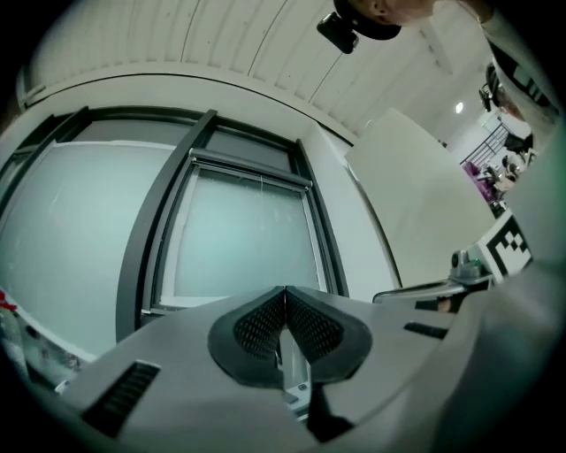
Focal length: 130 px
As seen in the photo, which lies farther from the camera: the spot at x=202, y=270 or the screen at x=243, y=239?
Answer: the screen at x=243, y=239
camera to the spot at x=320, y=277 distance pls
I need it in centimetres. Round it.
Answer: about 69 centimetres
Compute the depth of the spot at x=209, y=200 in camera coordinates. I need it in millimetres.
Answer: about 653 millimetres
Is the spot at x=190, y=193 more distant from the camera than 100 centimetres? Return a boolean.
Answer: false
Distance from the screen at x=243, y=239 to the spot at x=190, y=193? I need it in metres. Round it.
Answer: about 0.38 metres
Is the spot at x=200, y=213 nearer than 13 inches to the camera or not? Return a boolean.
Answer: false
